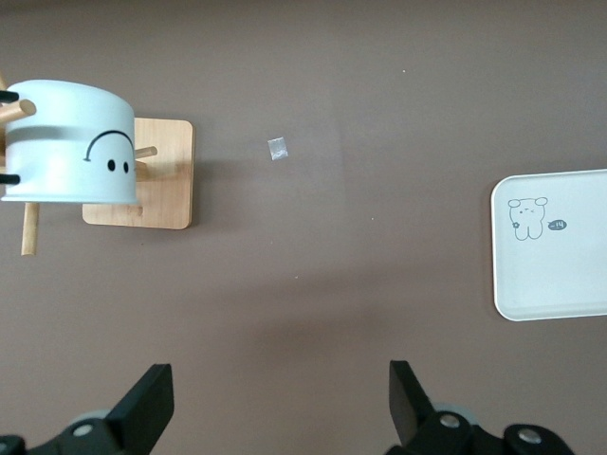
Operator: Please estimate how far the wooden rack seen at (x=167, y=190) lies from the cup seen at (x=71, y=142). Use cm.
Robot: I get 27.6 centimetres.
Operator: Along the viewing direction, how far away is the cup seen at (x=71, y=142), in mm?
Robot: About 270 millimetres.
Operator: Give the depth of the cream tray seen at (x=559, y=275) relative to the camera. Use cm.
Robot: It's about 55.5 centimetres away.
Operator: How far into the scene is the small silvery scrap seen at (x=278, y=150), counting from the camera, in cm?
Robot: It's roughly 54.5 centimetres from the lens.
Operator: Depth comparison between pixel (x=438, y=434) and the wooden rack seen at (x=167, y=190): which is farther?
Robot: The wooden rack seen at (x=167, y=190) lies farther out.
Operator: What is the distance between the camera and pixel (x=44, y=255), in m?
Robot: Looks like 0.559 metres.
